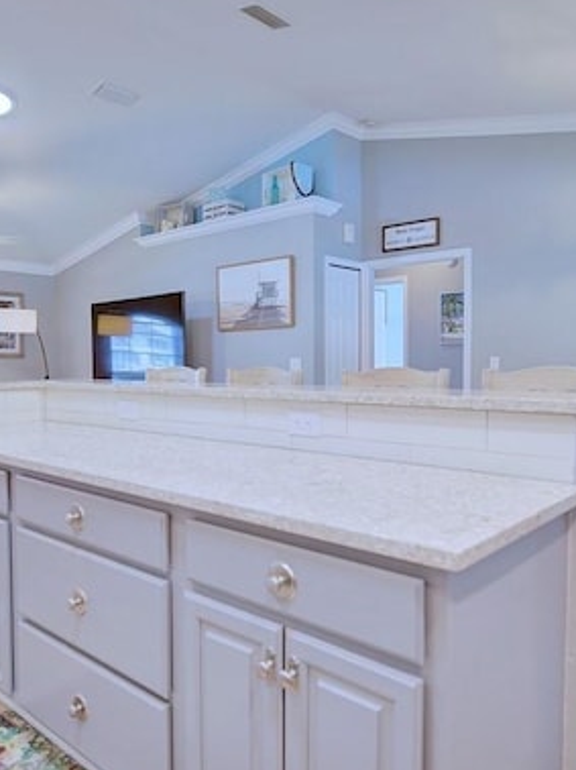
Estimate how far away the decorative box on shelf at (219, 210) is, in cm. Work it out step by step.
Edge pixels: (199, 215), (245, 206)
Real size: about 40.3 cm
Size in pixels = sqrt((245 - 199)^2 + (215 - 206)^2) = 47 px
Focal length: about 620 px
Distance from the camera = focal length * real size / size in pixels = 620 * 40.3 / 47 = 531.6 cm
